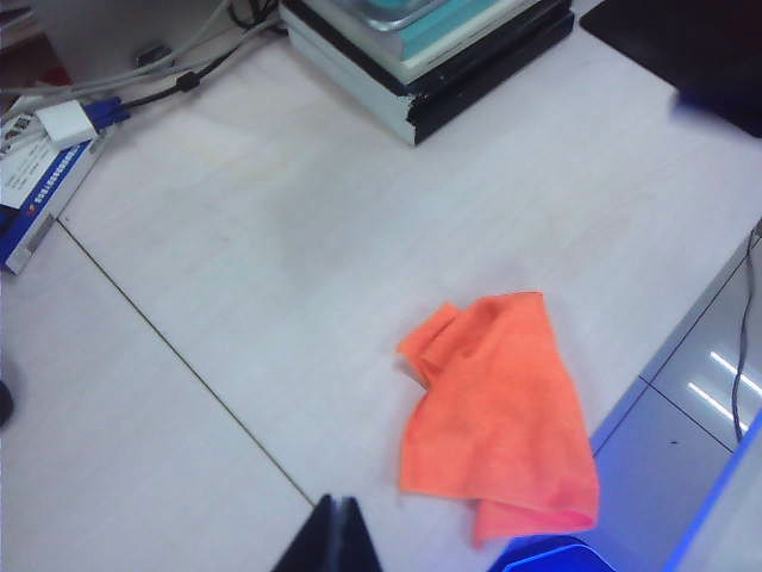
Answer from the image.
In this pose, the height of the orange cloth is 36 mm.
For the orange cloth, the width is 144 mm.
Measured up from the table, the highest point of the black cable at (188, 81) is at 26 mm.
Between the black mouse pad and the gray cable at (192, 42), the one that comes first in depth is the gray cable.
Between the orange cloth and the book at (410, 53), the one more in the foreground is the orange cloth.
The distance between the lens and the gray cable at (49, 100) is 541 mm.
